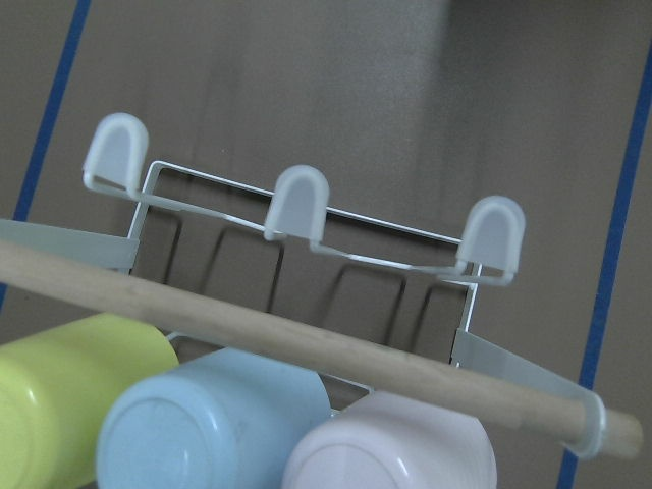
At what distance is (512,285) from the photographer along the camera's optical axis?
31.6 cm

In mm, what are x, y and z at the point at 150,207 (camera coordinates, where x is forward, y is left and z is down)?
(324, 122, -25)

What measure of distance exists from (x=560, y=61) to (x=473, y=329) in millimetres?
195

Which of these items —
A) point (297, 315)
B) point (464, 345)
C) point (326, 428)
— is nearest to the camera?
point (326, 428)

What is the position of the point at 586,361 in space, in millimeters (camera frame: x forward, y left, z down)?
(312, -172, 78)

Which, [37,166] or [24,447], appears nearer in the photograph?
[24,447]

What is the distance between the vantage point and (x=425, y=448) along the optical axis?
16.8cm

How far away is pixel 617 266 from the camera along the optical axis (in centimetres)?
31.6

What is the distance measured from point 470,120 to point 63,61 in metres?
0.289

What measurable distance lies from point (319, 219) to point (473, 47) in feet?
0.763

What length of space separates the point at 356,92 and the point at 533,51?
0.126 metres

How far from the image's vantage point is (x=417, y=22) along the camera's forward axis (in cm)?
33.0

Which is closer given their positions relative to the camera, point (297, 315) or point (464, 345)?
point (464, 345)

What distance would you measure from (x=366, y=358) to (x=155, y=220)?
8.91 inches

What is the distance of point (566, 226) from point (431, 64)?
5.69 inches

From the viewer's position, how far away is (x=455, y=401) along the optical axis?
14.3 cm

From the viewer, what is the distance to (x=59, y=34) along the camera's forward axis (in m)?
0.335

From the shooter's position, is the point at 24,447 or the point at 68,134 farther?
the point at 68,134

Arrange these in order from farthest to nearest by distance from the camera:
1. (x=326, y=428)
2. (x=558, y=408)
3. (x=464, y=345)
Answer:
(x=464, y=345), (x=326, y=428), (x=558, y=408)

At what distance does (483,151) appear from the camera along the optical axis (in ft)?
1.060

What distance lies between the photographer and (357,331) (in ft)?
1.036

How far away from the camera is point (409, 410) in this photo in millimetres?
190

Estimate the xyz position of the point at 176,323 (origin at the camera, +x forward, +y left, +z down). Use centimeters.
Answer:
(14.6, 4.7, 2.5)
